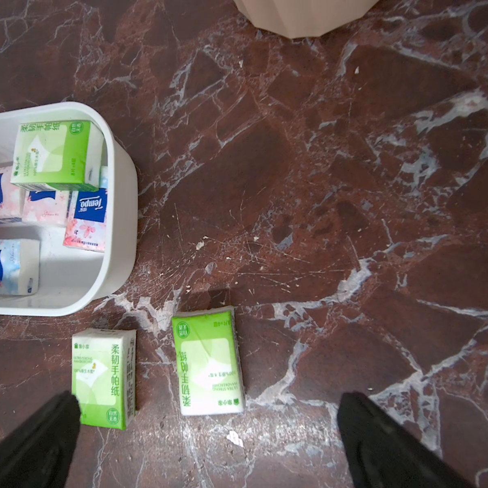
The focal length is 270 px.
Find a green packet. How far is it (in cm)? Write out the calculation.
Pixel: (205, 334)
Opposite edges: (177, 365), (237, 359)
Apparent span = sqrt((237 - 177)**2 + (365 - 359)**2) = 60 px
Physical span ~ 5.0 cm
Distance = focal length * physical span / apparent span = 270 * 5.0 / 60 = 22.5 cm
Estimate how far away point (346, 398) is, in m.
0.093
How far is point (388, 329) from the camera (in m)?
0.216
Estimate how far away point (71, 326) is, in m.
0.285
